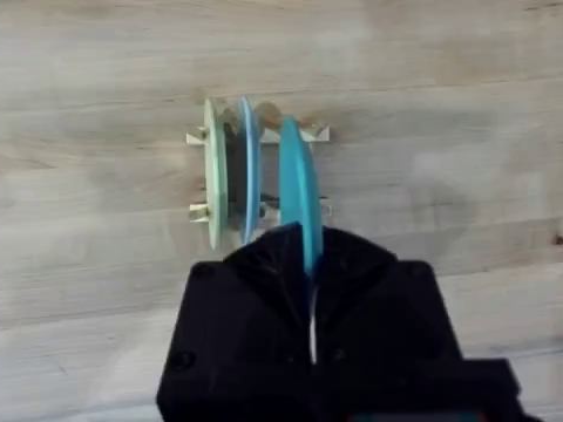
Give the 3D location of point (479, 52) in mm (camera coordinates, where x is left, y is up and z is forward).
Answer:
(-190, 154, 401)

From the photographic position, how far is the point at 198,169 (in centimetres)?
39.7

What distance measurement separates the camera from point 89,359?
404 millimetres

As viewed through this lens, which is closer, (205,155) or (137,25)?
(205,155)

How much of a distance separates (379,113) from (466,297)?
20.0cm

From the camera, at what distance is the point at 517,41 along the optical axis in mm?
401

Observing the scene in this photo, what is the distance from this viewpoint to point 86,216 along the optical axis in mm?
396

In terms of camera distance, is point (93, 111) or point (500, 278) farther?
point (500, 278)

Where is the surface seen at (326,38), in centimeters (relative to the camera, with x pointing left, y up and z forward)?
(-4.2, 16.1, 39.4)

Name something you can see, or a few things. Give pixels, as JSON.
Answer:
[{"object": "rack", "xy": [262, 176]}, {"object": "turquoise plate", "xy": [299, 194]}]

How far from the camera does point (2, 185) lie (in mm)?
391

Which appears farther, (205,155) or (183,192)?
(183,192)

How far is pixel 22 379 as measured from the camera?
1.322 feet

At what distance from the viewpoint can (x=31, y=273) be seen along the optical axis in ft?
1.30

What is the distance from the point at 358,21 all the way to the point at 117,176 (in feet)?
0.86

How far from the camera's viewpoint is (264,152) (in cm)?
39.3

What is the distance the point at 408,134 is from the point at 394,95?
0.128 feet

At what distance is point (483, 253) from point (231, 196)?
26.6cm
